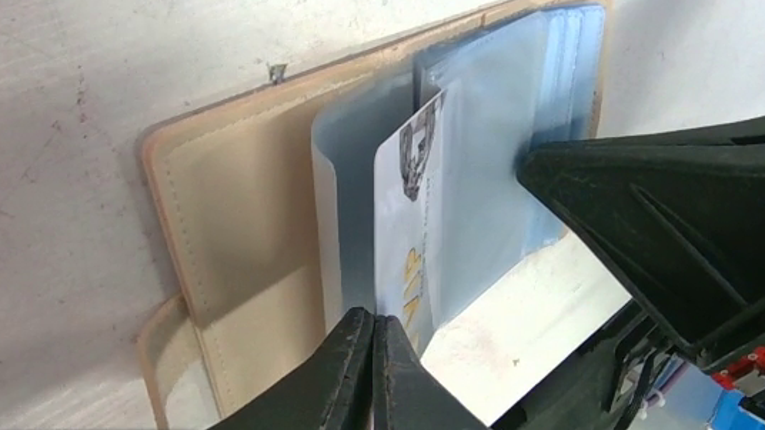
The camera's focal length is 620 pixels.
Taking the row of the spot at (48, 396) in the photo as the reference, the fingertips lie above it.
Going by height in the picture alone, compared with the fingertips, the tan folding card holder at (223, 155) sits higher.
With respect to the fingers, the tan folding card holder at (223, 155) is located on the left.
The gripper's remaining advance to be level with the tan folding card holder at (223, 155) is 2.3 centimeters.
